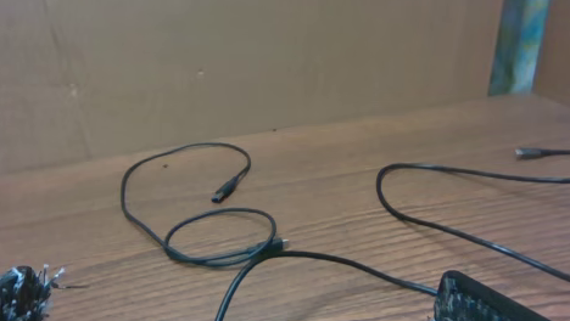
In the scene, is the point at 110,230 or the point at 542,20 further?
the point at 542,20

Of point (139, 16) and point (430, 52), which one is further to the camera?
point (430, 52)

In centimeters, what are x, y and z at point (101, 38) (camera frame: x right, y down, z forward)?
(-26.2, -17.5, 53.4)

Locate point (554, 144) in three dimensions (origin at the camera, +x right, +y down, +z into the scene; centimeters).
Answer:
(33.7, -2.1, 52.9)

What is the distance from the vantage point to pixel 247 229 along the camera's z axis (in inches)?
16.44

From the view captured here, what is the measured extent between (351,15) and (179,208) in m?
0.376

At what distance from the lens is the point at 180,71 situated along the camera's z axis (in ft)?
1.890

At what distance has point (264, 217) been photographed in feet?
1.429

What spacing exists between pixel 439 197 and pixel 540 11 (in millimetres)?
412

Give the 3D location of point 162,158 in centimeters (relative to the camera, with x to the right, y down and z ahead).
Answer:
(-18.6, -0.3, 58.4)

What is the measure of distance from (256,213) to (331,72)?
28.9 cm

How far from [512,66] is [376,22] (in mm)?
255

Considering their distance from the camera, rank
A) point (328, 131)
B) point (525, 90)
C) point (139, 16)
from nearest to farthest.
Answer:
point (139, 16) < point (328, 131) < point (525, 90)

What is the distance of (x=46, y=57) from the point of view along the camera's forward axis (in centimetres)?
52.9

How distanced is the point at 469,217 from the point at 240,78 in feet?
1.185

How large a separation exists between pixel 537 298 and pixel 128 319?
0.321 m

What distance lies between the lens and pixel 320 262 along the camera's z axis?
1.211ft

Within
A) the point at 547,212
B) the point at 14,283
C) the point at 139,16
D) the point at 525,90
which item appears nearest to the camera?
the point at 14,283

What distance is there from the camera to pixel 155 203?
474 mm

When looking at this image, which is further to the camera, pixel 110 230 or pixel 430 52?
pixel 430 52

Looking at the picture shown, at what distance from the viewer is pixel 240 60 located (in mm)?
587

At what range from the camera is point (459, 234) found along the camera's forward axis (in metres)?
0.381

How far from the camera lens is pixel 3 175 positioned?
57.6cm
